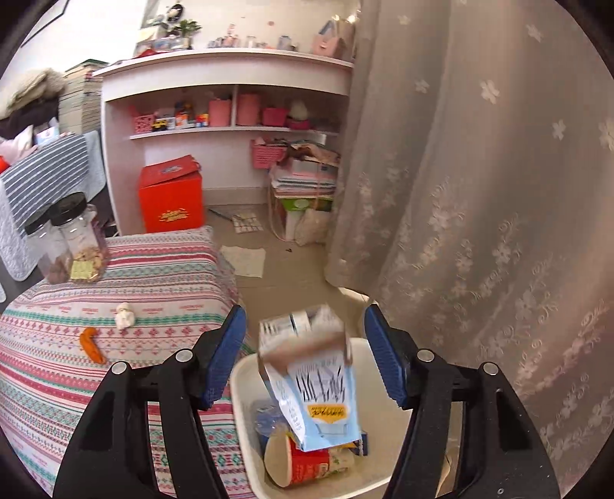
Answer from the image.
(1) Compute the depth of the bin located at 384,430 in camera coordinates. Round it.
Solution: 28 centimetres
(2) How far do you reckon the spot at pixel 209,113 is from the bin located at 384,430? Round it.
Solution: 118 centimetres
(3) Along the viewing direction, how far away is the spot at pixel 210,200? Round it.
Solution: 119 centimetres
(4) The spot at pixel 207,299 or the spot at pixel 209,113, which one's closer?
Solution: the spot at pixel 207,299
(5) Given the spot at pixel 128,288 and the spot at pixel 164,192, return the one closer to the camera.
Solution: the spot at pixel 128,288
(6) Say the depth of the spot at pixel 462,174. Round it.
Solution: 31 centimetres
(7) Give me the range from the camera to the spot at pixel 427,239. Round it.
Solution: 39 centimetres
